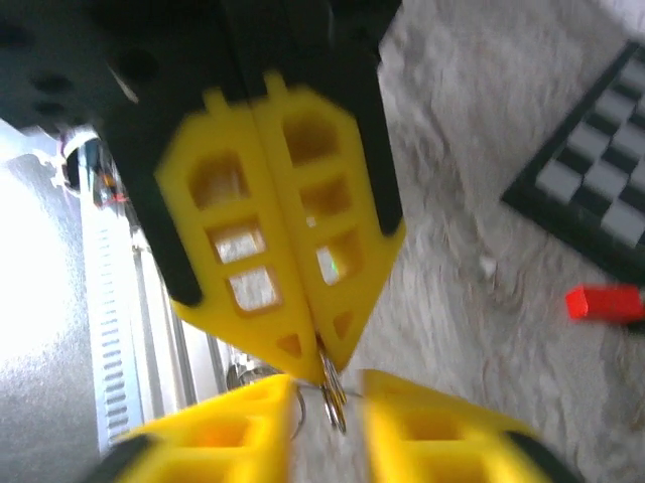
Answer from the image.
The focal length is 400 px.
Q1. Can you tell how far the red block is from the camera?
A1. 39.2 cm

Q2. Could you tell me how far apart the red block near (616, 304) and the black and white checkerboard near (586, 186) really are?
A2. 13.6 cm

